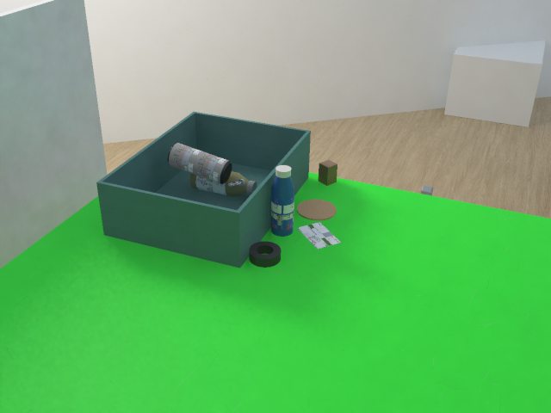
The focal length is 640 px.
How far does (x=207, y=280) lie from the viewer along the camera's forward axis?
116.1cm

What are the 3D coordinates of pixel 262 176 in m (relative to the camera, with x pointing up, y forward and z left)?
(0.070, 1.511, 0.032)

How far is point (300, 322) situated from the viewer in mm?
1064

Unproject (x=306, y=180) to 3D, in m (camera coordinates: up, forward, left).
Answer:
(0.062, 1.506, -0.074)

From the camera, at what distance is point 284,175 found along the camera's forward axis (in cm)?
123.1

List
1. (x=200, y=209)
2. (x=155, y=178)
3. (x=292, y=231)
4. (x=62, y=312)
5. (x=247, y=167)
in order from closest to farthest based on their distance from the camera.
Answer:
(x=62, y=312) < (x=200, y=209) < (x=292, y=231) < (x=155, y=178) < (x=247, y=167)

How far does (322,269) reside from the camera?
1194mm

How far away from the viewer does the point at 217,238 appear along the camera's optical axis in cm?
118.2

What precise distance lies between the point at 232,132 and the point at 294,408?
2.590ft

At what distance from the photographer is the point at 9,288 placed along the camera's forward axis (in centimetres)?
113.1

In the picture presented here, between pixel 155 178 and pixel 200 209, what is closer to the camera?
pixel 200 209

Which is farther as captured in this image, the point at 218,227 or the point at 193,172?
the point at 193,172

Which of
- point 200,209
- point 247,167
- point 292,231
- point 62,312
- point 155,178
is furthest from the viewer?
point 247,167

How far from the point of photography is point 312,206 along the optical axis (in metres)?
1.389

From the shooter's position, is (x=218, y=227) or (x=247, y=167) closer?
(x=218, y=227)

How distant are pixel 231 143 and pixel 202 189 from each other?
16.9 centimetres

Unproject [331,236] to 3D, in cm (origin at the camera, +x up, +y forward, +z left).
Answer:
(-6.0, 129.4, -11.3)

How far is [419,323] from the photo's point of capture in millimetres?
1066

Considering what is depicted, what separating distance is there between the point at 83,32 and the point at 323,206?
2.482 ft

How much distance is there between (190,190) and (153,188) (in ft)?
0.272

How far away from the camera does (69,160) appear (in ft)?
5.389

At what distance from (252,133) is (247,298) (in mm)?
517

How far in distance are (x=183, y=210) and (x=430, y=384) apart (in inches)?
20.78
